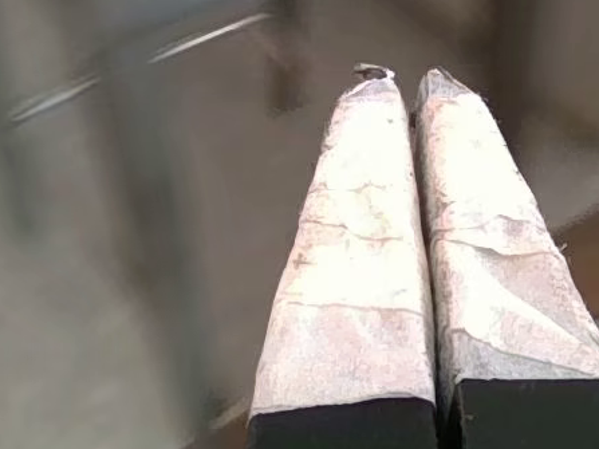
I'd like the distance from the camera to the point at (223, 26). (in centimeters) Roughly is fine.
around 139 centimeters
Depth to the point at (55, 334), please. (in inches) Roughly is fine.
around 40 inches
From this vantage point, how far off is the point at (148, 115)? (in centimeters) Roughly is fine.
around 53 centimeters
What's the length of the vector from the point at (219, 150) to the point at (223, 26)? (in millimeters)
around 293 millimeters
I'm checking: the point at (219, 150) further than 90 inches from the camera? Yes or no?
no
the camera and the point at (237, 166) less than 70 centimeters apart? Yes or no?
no
